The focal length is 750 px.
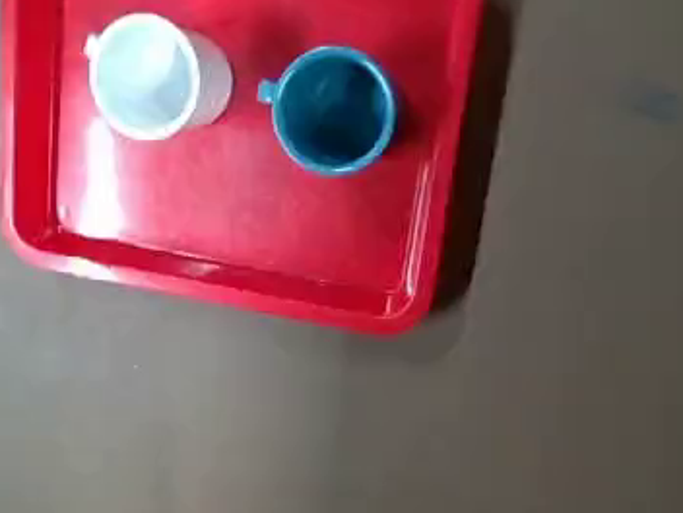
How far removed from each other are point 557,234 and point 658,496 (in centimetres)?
20.4

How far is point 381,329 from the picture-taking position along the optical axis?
0.52m

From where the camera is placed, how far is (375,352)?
1.820ft

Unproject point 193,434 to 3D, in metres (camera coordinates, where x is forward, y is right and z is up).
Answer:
(0.606, -0.119, -0.144)

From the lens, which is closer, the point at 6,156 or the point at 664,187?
the point at 664,187

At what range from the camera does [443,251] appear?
0.53 metres

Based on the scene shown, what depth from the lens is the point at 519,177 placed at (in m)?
0.51

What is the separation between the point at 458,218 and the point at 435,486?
0.675 feet

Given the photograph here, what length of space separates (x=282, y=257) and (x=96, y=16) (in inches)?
8.68

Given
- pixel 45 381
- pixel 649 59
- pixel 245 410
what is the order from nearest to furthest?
pixel 649 59, pixel 245 410, pixel 45 381

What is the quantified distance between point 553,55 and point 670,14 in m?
0.07

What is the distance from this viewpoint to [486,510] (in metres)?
0.56

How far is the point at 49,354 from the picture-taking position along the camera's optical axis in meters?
0.62

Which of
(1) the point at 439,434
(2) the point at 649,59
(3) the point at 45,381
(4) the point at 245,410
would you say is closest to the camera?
(2) the point at 649,59

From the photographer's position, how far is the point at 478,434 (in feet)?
1.79

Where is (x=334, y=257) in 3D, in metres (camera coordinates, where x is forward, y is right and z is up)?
(0.548, -0.004, -0.001)

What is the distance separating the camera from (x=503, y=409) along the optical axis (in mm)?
539

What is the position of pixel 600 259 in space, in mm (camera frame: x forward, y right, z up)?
(502, 175, -2)

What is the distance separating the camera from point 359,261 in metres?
0.54

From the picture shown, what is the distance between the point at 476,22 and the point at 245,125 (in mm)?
180

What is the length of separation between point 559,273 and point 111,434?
1.262 feet

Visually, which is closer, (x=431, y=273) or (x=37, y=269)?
(x=431, y=273)

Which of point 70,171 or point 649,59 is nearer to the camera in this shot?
point 649,59
